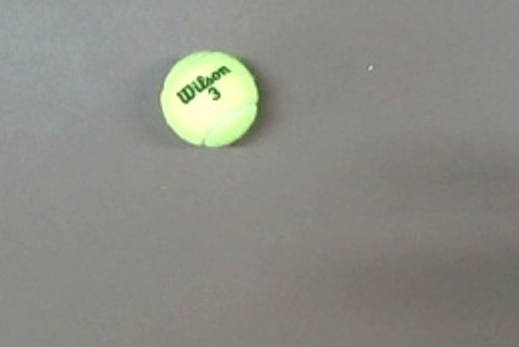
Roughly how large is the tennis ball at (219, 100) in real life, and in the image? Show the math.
True span ~ 6.7 cm
Endpoints: (161, 100), (257, 100)
Span in the image = 257 - 161 = 96 px
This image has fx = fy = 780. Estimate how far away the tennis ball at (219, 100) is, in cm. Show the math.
Depth = focal length * true span / span in the image = 780 * 6.7 / 96 = 54.4 cm
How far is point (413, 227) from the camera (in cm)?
61.0
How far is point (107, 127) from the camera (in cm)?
59.2
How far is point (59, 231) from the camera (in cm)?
59.9
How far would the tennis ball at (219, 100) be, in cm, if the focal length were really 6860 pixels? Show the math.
Depth = focal length * true span / span in the image = 6860 * 6.7 / 96 = 478.8 cm
